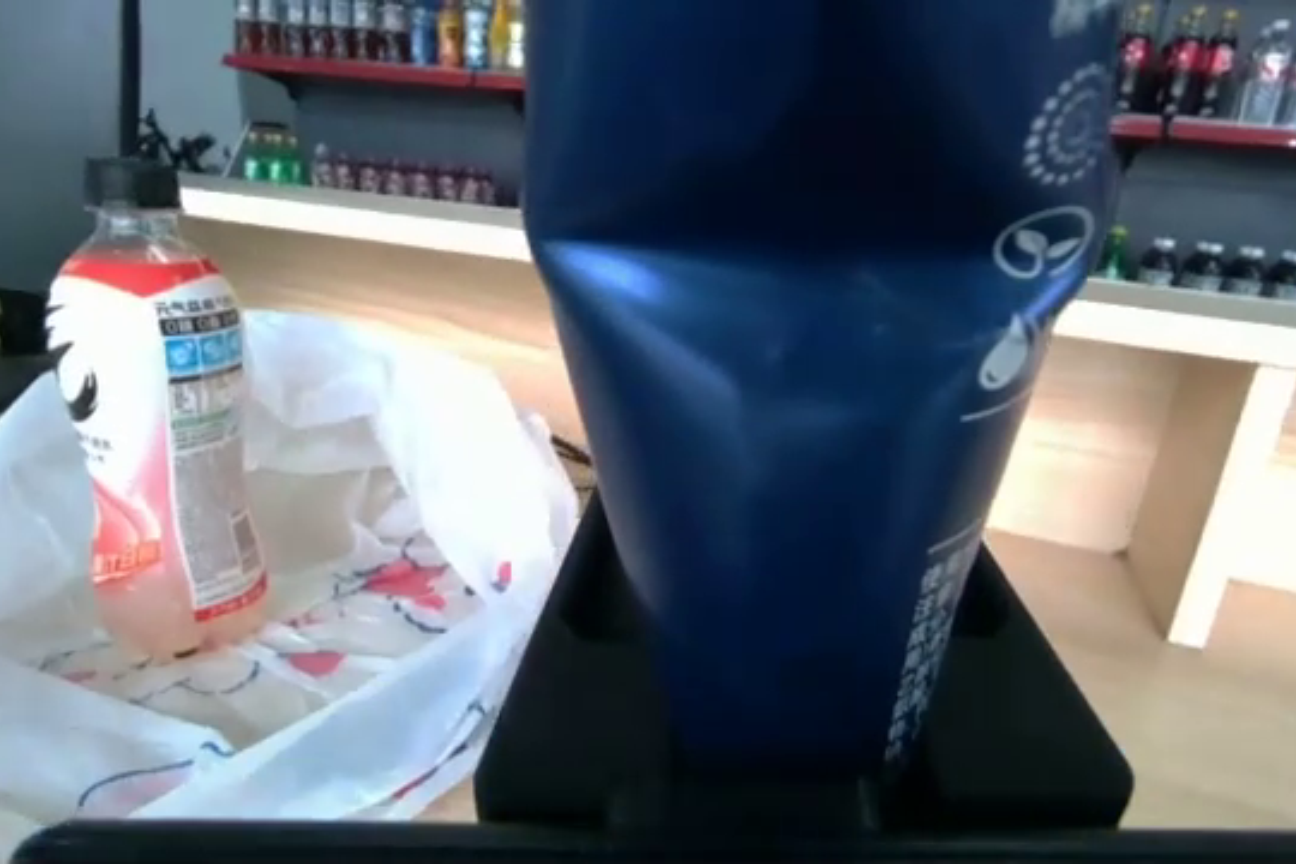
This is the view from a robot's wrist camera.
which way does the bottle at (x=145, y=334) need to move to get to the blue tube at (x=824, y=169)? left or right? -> right
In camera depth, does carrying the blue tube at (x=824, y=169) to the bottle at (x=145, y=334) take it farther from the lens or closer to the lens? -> farther
